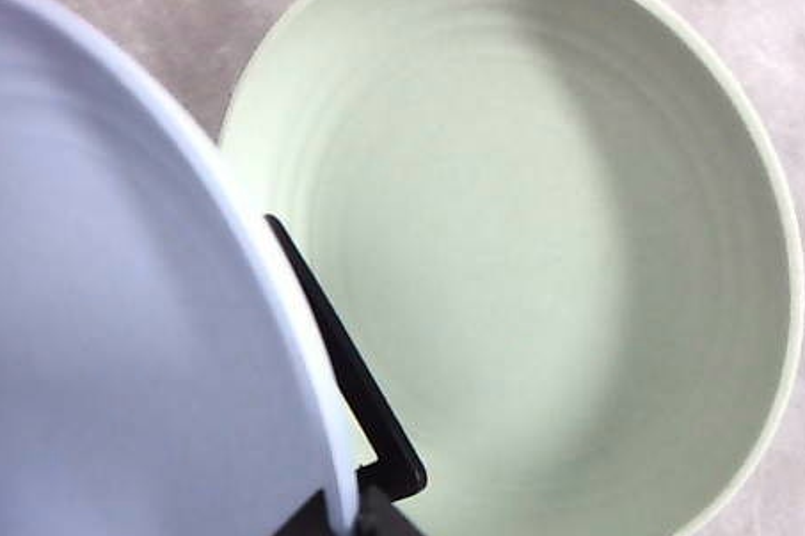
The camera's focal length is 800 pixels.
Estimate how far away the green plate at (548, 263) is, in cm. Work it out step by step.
True span ≈ 14.4 cm
Edge pixels: (353, 333), (761, 129)
Apparent span = √((761 - 353)² + (333 - 129)²) = 456 px
Depth = focal length × true span / apparent span = 800 × 14.4 / 456 = 25.3 cm
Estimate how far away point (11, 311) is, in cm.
17.0
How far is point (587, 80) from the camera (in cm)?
22.9
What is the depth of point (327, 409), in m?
0.126
